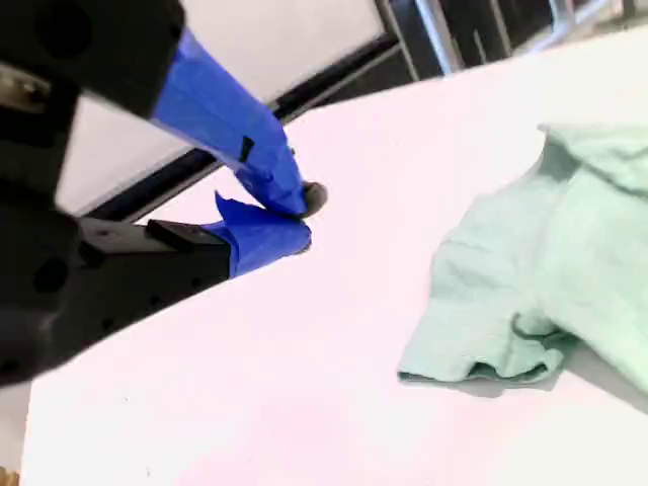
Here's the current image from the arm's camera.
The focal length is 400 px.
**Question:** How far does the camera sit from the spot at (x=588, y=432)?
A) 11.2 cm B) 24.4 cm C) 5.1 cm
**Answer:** A

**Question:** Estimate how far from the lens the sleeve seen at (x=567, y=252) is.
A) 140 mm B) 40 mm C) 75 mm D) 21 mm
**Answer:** A

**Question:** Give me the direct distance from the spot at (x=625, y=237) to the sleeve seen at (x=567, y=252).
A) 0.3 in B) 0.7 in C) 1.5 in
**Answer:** B

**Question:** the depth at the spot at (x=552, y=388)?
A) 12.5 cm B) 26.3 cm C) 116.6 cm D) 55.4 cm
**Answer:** A

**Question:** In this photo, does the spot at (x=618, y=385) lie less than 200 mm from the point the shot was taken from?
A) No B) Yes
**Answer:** B

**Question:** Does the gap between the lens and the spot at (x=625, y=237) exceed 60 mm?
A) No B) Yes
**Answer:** B

